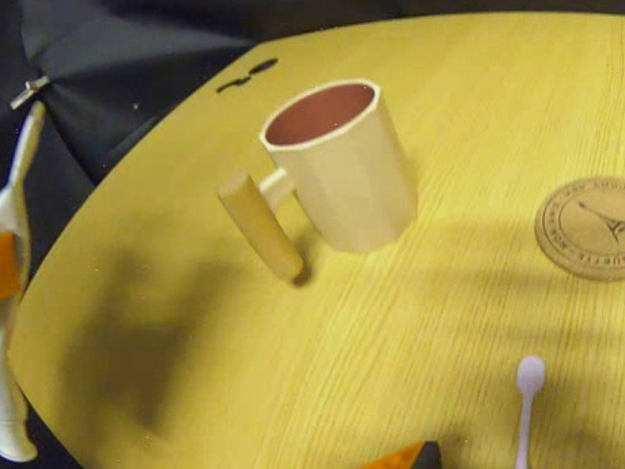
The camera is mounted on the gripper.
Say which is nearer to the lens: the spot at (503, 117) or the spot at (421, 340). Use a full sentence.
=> Between the spot at (503, 117) and the spot at (421, 340), the one closer to the camera is the spot at (421, 340).
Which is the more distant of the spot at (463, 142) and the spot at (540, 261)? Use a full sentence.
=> Between the spot at (463, 142) and the spot at (540, 261), the one lying at greater depth is the spot at (463, 142).
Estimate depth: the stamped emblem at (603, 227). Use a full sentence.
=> The distance from the camera to the stamped emblem at (603, 227) is 21.7 cm.
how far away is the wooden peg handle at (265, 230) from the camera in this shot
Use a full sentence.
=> The distance from the camera to the wooden peg handle at (265, 230) is 24.2 cm.
